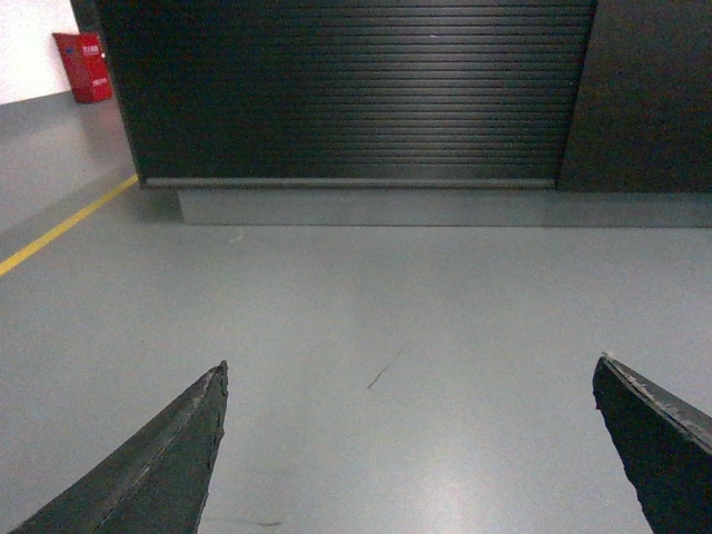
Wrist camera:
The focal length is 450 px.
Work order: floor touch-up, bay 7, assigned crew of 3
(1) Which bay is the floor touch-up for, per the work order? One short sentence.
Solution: The floor touch-up is for bay 7.
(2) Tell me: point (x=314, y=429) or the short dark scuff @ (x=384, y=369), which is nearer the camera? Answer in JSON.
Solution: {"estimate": "point (x=314, y=429)"}
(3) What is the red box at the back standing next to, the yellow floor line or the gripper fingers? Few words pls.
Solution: Neither, it's against the white wall
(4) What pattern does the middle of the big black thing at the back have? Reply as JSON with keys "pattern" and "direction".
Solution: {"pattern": "ridged slats", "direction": "horizontal"}
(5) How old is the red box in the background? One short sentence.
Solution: I can't tell its age from the photo.
